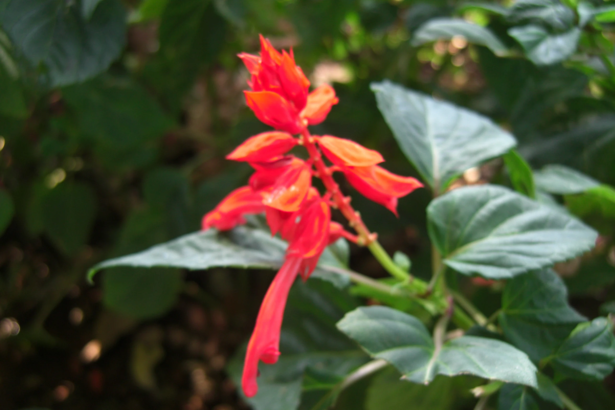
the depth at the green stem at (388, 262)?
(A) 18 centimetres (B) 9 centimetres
A
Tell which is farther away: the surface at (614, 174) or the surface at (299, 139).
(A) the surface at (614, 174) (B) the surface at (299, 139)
A
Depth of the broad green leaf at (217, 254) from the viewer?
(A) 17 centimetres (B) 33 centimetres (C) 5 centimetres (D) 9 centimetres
A
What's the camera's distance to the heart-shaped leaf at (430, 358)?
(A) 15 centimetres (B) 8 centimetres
A
